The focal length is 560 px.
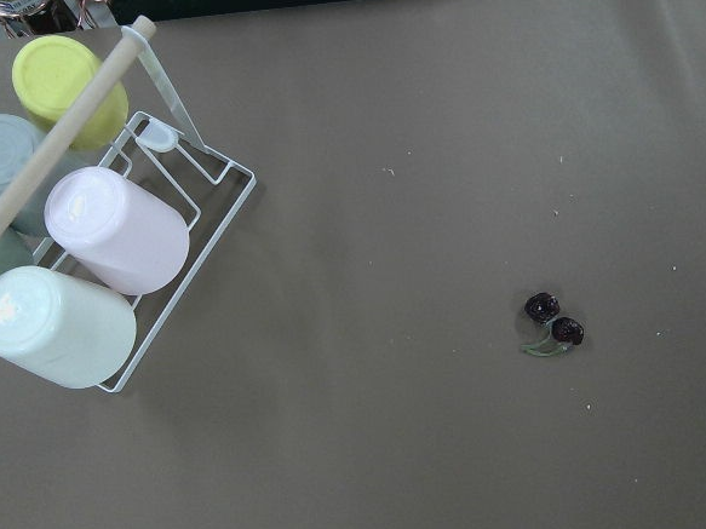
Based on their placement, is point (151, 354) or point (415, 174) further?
point (415, 174)

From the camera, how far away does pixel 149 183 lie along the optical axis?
525 mm

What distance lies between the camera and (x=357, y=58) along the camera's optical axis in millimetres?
564

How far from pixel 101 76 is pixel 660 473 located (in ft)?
1.738

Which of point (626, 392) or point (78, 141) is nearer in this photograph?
point (78, 141)

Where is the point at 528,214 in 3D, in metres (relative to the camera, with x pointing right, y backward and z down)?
(0.164, -0.530, -0.047)

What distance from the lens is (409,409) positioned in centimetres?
48.4

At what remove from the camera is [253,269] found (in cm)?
50.9

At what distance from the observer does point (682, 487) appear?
47.6 cm

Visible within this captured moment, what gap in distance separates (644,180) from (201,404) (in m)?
0.459

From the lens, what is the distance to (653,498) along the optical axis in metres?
0.473

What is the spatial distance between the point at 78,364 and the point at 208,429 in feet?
0.477

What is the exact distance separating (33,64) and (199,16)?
0.242 m

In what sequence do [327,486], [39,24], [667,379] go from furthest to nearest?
[39,24] > [667,379] > [327,486]

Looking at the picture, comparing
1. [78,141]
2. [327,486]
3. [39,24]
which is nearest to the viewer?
[78,141]

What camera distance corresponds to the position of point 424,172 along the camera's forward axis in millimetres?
537

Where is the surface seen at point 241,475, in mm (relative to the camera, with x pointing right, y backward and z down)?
(-93, -467, 175)

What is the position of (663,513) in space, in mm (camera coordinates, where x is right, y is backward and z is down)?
(259, -470, 208)

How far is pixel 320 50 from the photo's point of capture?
1.855 feet

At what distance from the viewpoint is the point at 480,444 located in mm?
479

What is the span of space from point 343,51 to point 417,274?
0.239 metres

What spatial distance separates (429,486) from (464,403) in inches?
2.92

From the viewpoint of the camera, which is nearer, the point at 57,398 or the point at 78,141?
the point at 78,141
